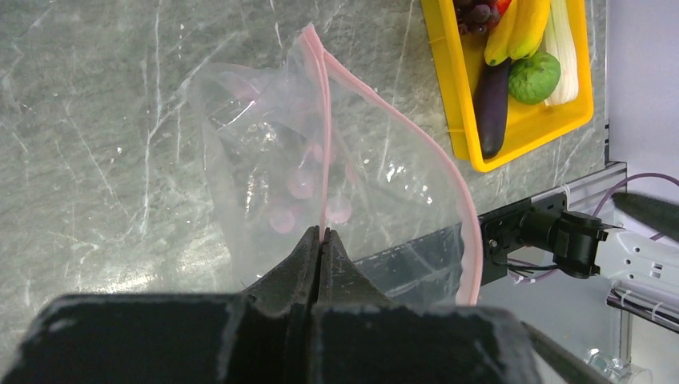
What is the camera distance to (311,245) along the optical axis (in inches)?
4.68

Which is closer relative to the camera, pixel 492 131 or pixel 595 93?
pixel 492 131

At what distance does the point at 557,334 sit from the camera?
2.308 ft

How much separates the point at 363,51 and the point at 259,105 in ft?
0.50

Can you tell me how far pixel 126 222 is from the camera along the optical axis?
370mm

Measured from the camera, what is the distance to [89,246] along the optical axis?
36.0 centimetres

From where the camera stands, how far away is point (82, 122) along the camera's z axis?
0.34m

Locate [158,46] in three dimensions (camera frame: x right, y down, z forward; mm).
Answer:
(-187, -153, 354)

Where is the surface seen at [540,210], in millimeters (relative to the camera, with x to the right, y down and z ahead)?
(344, 28, 583)

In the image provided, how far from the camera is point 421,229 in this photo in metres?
0.52

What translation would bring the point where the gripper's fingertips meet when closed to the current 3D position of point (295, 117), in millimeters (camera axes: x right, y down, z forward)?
(-46, -111, 269)

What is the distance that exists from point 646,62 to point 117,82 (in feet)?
2.76

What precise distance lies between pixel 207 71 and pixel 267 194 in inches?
6.03

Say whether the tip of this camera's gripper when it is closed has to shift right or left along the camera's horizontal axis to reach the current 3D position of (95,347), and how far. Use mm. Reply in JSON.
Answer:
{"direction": "left", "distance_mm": 16}

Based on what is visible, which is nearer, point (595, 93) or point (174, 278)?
point (174, 278)

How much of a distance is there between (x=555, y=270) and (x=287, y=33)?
2.072 feet

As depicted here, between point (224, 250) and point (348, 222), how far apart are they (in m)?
0.17

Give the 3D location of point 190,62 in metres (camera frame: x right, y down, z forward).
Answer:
(-0.159, -0.142, 0.368)

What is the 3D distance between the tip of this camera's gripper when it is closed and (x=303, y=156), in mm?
287

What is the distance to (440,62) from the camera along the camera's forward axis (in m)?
0.47

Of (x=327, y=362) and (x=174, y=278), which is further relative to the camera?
(x=174, y=278)

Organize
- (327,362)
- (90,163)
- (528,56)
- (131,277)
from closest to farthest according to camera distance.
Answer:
(327,362) < (90,163) < (131,277) < (528,56)

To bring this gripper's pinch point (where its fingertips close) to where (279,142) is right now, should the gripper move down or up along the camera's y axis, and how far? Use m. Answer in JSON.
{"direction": "up", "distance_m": 0.080}

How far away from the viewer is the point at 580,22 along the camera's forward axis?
49.8 cm

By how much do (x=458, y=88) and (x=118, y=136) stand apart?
15.69 inches

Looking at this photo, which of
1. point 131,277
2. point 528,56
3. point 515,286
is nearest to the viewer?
point 131,277

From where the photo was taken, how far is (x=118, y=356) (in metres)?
0.03
